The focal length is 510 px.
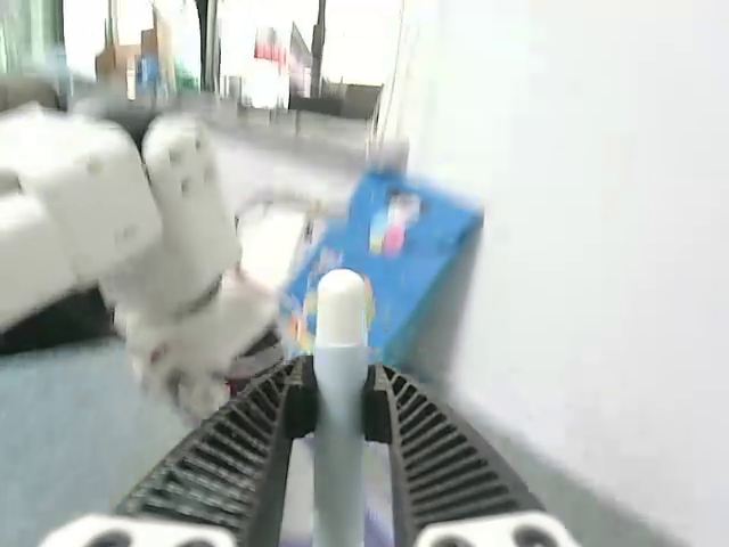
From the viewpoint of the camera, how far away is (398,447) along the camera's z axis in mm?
99

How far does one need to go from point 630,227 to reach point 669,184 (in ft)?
0.153

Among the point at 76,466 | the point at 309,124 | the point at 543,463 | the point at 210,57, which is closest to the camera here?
the point at 76,466

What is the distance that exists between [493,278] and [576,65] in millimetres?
222

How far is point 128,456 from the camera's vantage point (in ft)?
1.442

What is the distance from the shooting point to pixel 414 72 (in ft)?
2.007

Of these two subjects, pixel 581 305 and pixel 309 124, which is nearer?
pixel 581 305

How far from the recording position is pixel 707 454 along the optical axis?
1.382 feet

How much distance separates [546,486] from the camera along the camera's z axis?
19.08 inches

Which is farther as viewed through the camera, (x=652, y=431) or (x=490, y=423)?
(x=490, y=423)

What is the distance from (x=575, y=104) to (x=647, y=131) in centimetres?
7.2

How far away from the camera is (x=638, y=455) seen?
1.521 feet

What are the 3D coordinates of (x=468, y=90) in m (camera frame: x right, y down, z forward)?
(0.101, -0.200, 0.561)

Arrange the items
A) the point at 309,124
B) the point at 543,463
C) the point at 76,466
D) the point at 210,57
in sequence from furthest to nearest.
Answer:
the point at 210,57
the point at 309,124
the point at 543,463
the point at 76,466

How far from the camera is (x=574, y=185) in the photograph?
48.7cm

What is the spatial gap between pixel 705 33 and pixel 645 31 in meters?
0.048

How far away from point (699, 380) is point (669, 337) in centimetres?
4.0

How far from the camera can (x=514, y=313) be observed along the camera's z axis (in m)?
0.545

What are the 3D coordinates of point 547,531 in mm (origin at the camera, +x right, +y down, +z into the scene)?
(25, 37, 75)

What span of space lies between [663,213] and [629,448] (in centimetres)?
21.2

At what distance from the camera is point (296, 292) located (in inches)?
25.52

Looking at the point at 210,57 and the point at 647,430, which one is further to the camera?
the point at 210,57

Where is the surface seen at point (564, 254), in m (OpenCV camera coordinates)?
(0.183, -0.019, 0.499)
